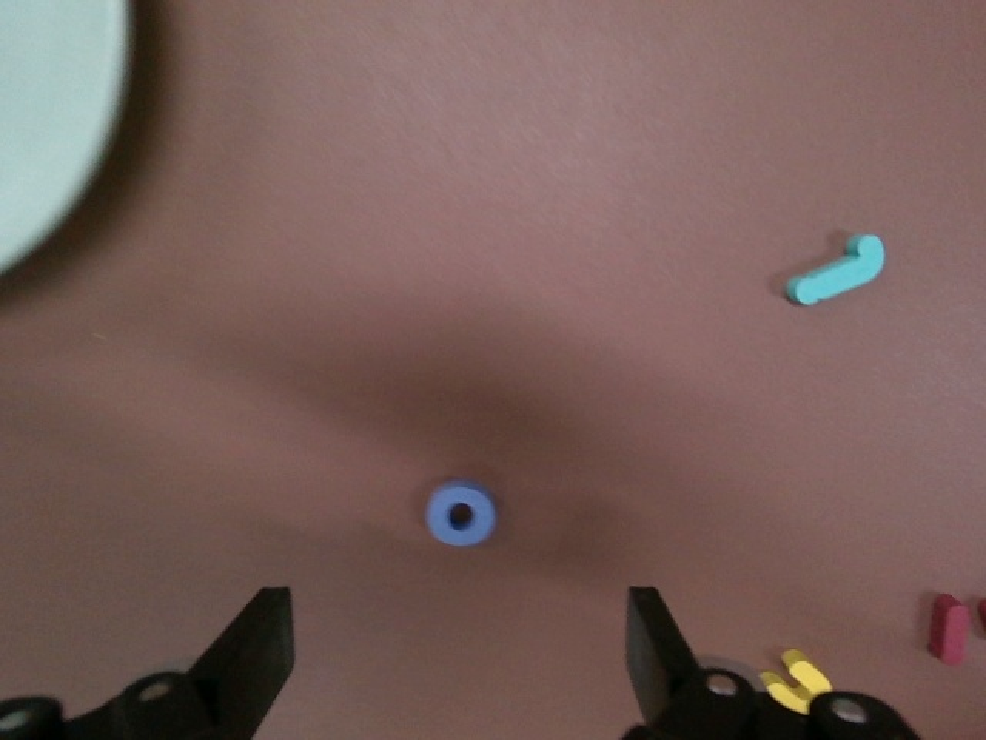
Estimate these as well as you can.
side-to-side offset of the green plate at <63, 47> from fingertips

12.2 cm to the left.

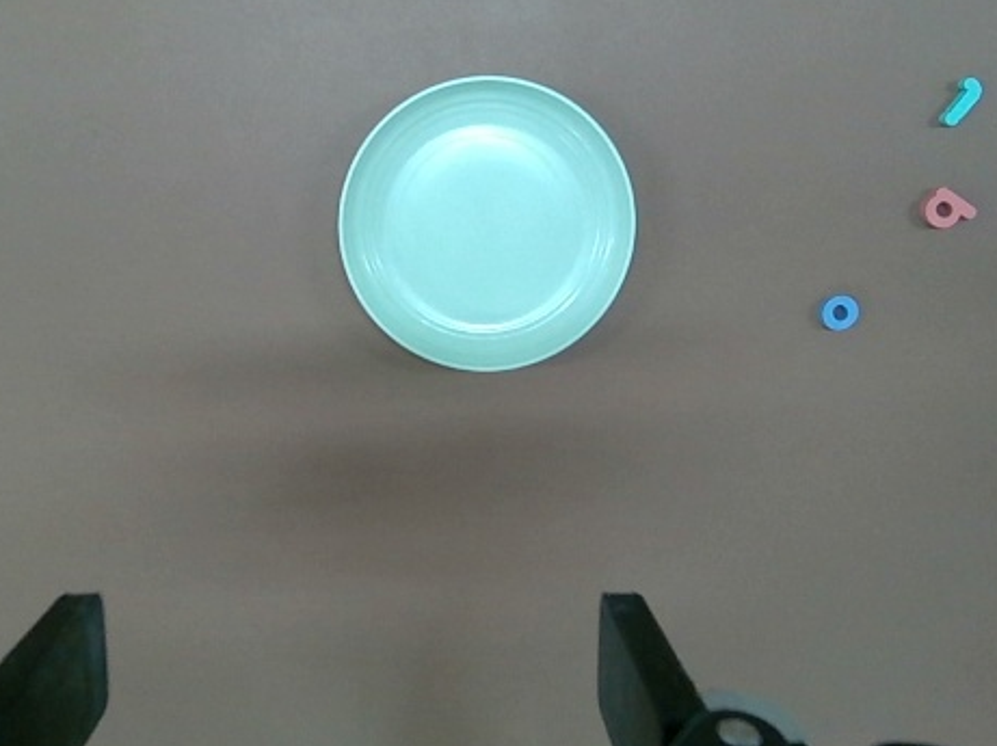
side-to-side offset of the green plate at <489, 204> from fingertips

6.6 cm to the right.

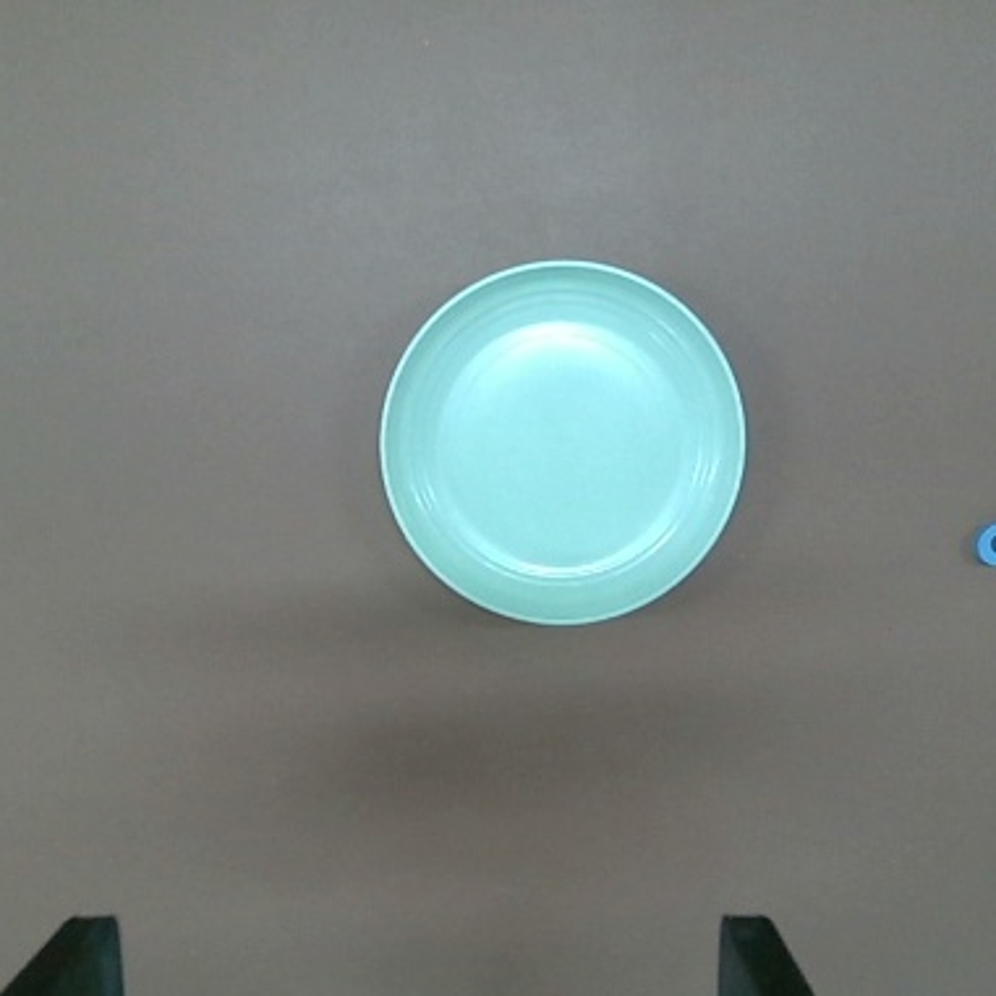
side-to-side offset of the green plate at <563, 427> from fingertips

5.2 cm to the right.

